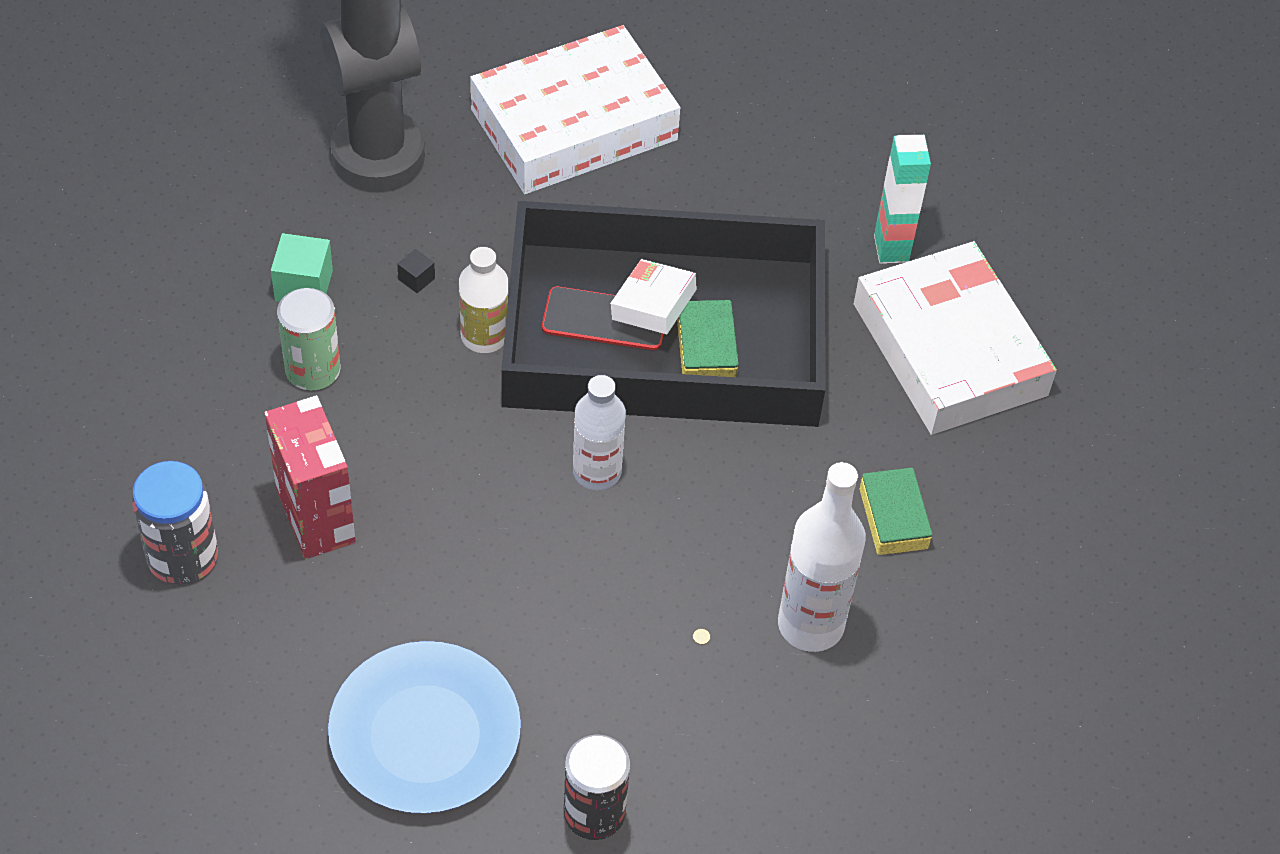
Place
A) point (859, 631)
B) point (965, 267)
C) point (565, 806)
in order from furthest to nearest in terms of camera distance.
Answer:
point (965, 267) → point (859, 631) → point (565, 806)

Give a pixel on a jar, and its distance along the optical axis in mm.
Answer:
[175,522], 2468 mm

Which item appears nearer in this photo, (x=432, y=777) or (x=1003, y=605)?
(x=432, y=777)

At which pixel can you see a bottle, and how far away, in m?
[483, 302], 2.694 m

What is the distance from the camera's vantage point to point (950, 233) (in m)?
2.92

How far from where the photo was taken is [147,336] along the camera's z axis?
9.079 ft

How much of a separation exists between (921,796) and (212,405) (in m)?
0.95

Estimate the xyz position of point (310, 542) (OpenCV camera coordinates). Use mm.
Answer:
(-371, 130, 2573)

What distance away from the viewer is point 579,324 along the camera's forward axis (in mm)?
2793

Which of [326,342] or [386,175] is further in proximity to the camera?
[386,175]

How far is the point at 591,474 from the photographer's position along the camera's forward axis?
2.64m

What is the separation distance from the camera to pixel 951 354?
273.8cm

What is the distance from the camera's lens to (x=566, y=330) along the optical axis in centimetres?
278.7

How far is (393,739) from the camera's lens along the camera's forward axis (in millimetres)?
2469

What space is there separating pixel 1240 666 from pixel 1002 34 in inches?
39.13

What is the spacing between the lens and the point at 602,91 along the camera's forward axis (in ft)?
9.66

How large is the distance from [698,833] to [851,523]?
1.211 feet

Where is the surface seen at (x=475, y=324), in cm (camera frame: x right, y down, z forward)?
(-19.7, -12.3, 273.1)

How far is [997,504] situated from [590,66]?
793mm
